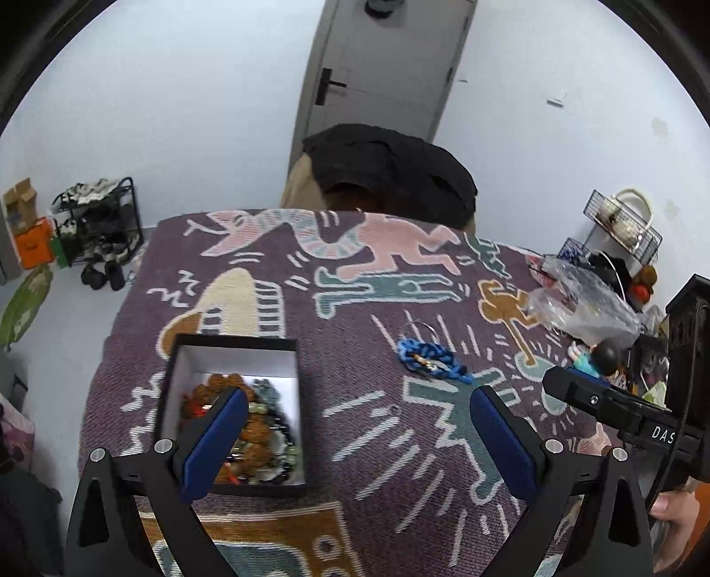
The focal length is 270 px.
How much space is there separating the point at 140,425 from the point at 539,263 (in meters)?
0.83

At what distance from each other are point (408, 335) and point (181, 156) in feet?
5.40

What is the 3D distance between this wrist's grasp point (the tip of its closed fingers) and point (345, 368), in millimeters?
145

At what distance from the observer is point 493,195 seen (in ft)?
3.73

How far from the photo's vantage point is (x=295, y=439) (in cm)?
19.1

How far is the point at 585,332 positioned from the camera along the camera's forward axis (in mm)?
348

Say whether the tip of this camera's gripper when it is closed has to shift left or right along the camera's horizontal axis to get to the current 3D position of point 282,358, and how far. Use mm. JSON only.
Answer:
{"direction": "left", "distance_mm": 63}

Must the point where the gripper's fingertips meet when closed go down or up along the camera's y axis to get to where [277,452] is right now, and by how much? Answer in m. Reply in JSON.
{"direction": "down", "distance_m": 0.074}

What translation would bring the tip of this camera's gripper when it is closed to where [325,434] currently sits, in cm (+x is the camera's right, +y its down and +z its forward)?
(-2.8, 7.4, 8.7)

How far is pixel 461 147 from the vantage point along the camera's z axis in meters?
1.29

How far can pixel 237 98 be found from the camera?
104.5 centimetres

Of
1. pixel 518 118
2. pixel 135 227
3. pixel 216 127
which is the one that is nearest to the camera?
pixel 518 118

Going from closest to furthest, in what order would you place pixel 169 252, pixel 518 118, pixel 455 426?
1. pixel 455 426
2. pixel 169 252
3. pixel 518 118

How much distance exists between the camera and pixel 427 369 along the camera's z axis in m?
0.27

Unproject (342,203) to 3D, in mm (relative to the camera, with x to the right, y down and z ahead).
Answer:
(-35, -249, 611)

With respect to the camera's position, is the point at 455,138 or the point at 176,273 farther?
the point at 455,138

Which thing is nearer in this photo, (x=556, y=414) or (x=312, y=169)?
(x=556, y=414)

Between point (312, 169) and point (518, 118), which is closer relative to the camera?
point (312, 169)

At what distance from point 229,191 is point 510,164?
1569 mm

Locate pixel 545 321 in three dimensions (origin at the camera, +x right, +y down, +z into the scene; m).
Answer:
(0.327, 0.022, 0.395)

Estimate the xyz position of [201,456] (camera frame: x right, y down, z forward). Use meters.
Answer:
(-0.049, 0.047, 0.067)

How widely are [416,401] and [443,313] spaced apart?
0.15 metres

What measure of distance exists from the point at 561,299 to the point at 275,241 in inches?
20.92

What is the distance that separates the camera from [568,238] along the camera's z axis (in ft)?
2.17

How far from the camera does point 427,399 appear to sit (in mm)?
266

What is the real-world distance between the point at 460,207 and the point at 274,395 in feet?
2.10

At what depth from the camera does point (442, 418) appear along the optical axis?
0.25 m
